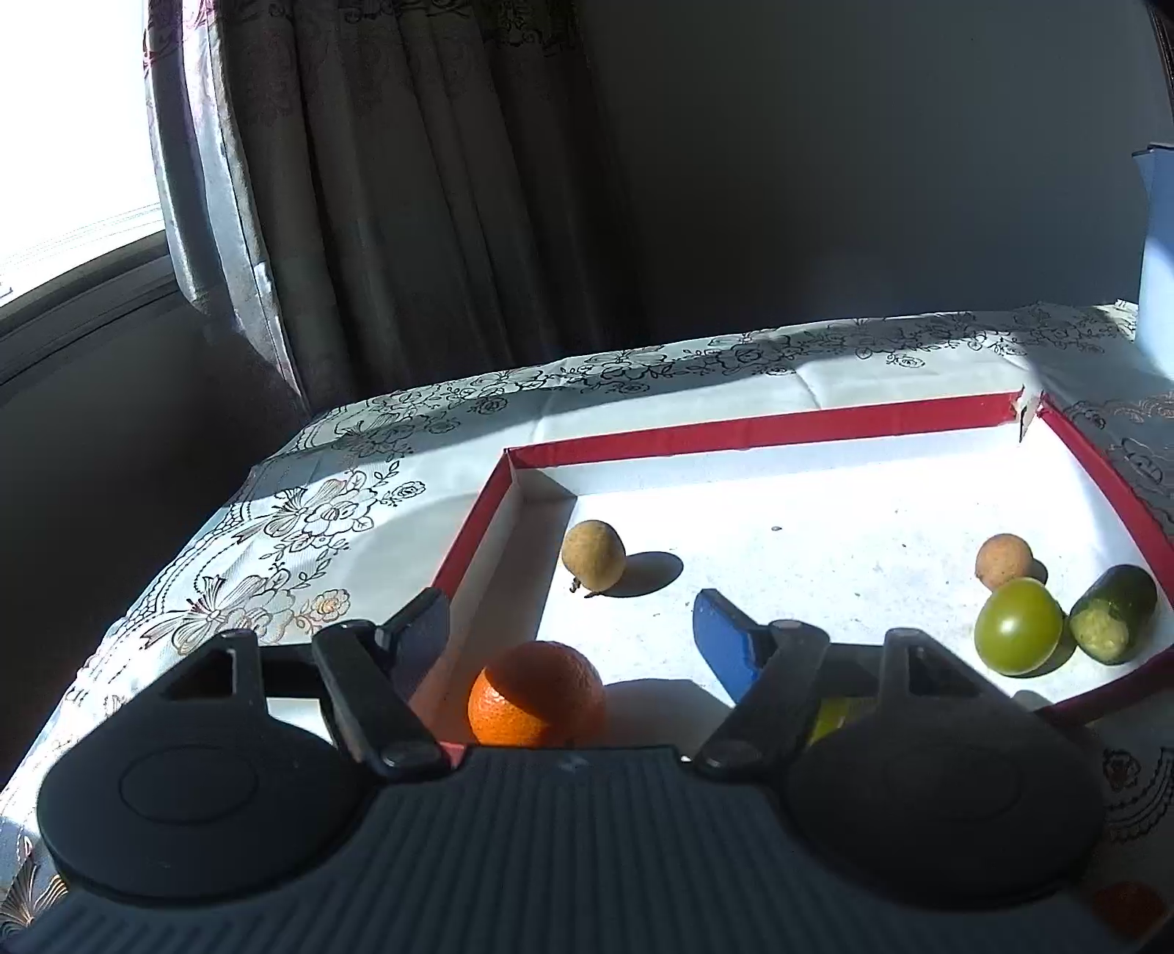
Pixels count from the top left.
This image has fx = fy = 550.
> Measured horizontally, which is nearer the left border of the photo: the small tan fruit at pixel [593, 555] or the green tomato at pixel [1021, 621]? Format: JSON
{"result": "the small tan fruit"}
> If the wrist camera were rolled a half turn about its viewing axis before the shot, which side of the small tan fruit at pixel [593, 555] would the green tomato at pixel [1021, 621] appear on, left or right? Format: JSON
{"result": "left"}
> With equal real widths, which would appear wider in the image: the small tan fruit at pixel [593, 555] or the green tomato at pixel [1021, 621]? Format: JSON
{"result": "the green tomato"}
> A laser rangefinder at the camera fires one pulse that strikes both the green tomato at pixel [1021, 621] and the small tan fruit at pixel [593, 555]. Does the reflection off the green tomato at pixel [1021, 621] come back later? Format: JSON
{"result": "no"}
